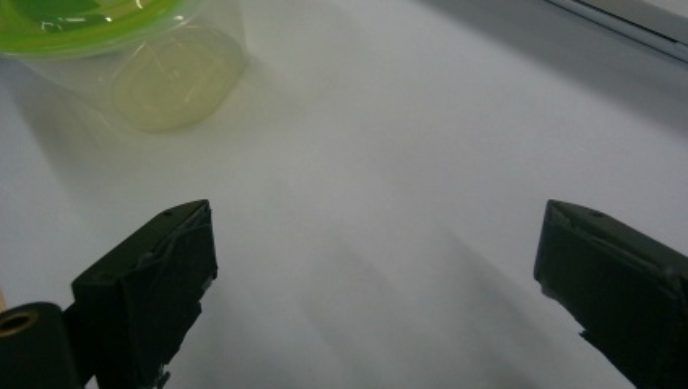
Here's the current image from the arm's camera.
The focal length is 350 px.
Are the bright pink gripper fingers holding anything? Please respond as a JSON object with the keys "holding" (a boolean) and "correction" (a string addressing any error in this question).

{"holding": false, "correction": "The gripper fingers are black or very dark, not bright pink."}

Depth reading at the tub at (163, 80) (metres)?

Around 0.18 m

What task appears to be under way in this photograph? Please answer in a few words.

Positioning an open, empty gripper over a surface.

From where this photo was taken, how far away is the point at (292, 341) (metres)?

Around 0.12 m

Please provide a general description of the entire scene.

Two dark gripper fingers stand apart over a pale, mostly bare surface, with nothing held between them. A translucent container with a green lid is partly visible at the upper left. The edge of a light-coloured object with a dark line along it appears at the upper right.

